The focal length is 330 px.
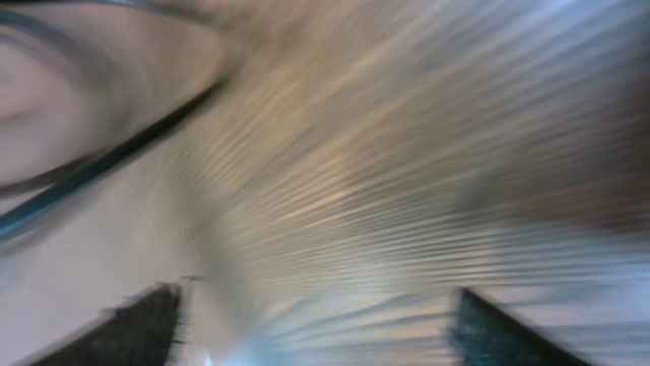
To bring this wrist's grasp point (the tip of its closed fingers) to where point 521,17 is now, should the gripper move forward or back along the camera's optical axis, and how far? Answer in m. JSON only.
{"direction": "back", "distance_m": 0.018}

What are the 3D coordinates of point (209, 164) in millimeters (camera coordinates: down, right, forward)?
(-11, -74, 218)

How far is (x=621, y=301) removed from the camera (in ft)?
0.298

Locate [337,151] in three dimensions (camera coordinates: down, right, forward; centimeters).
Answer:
(-1.2, 0.6, 13.6)

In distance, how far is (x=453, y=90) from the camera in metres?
0.094

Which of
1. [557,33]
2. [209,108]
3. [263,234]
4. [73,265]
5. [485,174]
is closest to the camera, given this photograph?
[557,33]

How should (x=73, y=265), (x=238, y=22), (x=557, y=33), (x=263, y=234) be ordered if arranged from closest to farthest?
(x=557, y=33)
(x=238, y=22)
(x=263, y=234)
(x=73, y=265)

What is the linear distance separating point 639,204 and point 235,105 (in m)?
0.156

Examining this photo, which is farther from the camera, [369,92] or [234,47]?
[234,47]

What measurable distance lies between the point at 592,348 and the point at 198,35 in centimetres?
20.0

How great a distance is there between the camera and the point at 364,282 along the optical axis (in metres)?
0.166

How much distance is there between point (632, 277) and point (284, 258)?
0.540 feet

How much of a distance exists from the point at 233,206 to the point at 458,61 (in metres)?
0.174

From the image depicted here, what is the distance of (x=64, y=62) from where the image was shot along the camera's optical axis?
32.8cm

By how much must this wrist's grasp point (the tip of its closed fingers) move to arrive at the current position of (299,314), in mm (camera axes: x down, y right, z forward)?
(61, -16, 141)

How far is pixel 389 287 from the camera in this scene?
154 millimetres

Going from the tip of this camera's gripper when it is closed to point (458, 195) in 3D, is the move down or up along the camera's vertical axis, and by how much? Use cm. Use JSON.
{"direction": "up", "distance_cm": 3.0}

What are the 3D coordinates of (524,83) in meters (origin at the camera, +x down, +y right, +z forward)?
(-0.025, 0.051, 0.082)

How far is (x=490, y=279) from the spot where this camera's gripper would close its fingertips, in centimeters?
6.3

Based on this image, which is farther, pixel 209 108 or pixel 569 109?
pixel 209 108

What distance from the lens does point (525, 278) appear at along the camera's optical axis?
0.106 meters

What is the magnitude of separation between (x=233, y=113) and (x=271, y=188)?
0.147 feet

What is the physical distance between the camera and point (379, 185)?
12.9 centimetres

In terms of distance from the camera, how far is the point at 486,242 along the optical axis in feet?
0.360

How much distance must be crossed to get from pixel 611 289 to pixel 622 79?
58mm

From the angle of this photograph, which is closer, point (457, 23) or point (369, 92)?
point (457, 23)

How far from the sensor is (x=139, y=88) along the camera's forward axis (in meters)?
0.236
